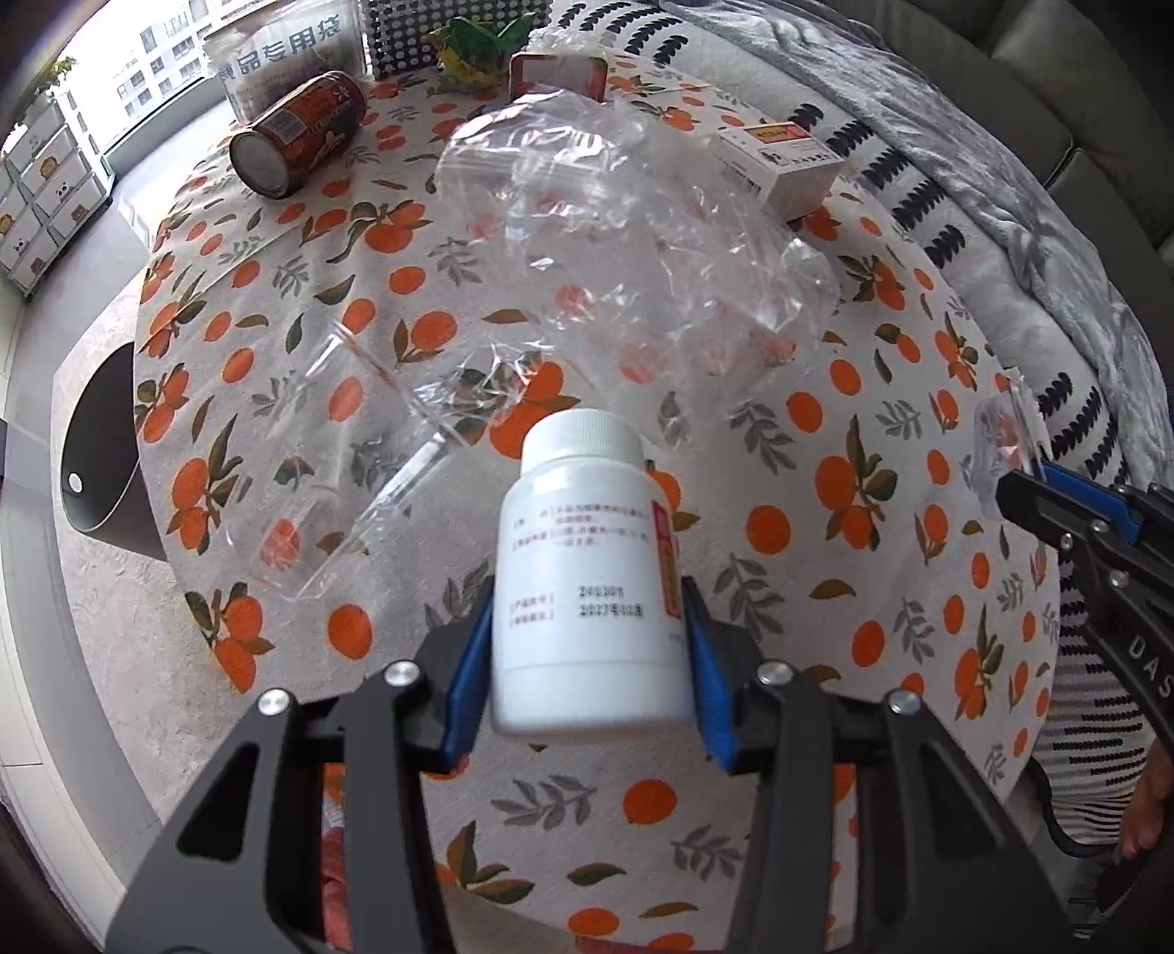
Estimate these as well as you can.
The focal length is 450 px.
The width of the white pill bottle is four centimetres.
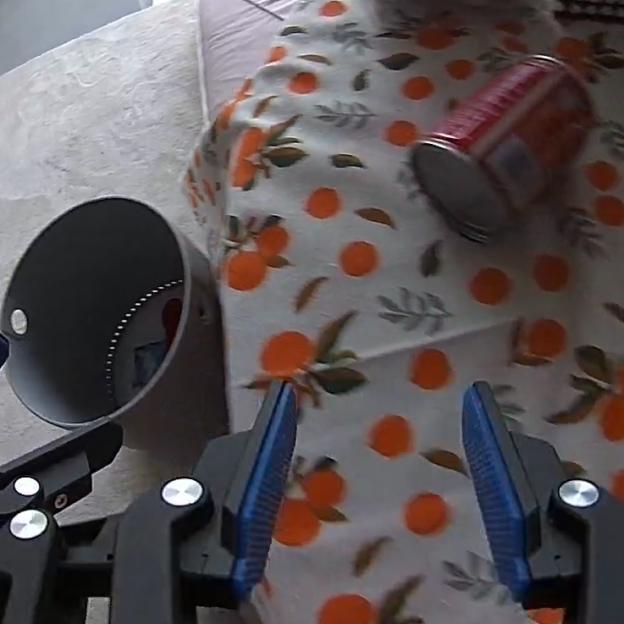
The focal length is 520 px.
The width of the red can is six centimetres.
